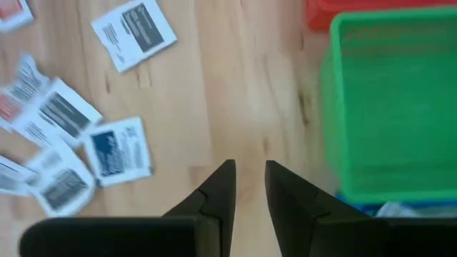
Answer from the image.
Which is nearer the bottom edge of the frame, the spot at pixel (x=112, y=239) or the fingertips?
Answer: the spot at pixel (x=112, y=239)
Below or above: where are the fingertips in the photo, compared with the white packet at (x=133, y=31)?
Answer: below
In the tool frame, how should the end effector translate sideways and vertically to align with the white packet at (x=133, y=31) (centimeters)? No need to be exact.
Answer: 9 centimeters left, 7 centimeters up
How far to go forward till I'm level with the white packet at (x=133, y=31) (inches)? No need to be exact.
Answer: 4 inches
